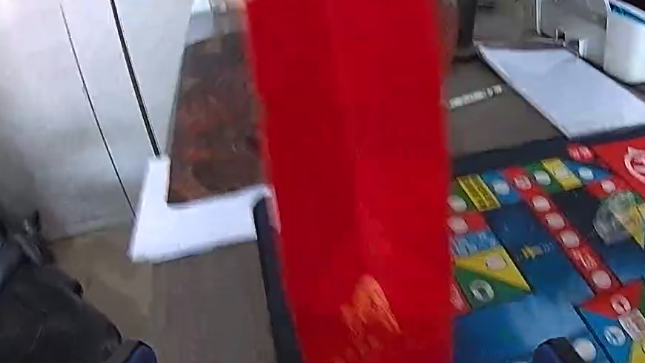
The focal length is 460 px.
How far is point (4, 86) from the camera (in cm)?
121.4
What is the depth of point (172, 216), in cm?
51.3
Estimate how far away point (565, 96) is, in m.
0.661
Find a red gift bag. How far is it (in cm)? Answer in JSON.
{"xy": [345, 50], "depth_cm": 18.5}
